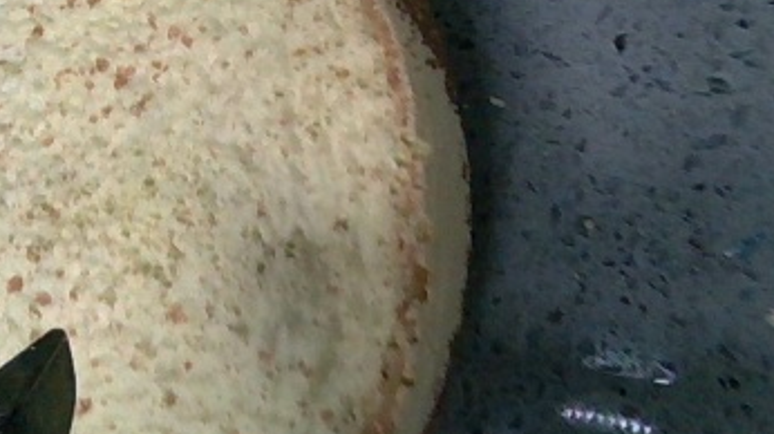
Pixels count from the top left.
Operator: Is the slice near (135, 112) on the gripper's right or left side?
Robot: left
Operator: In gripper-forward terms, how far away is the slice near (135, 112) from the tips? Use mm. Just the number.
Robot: 47
